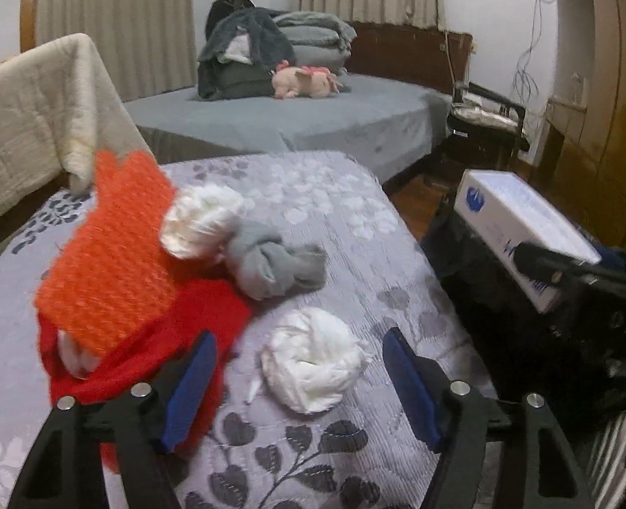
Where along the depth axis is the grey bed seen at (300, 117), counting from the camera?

78.0cm.

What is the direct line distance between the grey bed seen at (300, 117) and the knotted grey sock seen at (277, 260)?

72.6cm.

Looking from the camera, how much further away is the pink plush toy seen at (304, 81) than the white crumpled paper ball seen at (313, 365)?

94.2cm.

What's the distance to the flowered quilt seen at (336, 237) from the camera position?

26.6cm.

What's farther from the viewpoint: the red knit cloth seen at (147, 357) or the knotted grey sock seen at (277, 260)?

The knotted grey sock.

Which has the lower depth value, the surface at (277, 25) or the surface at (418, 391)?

The surface at (418, 391).

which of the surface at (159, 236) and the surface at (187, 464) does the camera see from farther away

The surface at (159, 236).

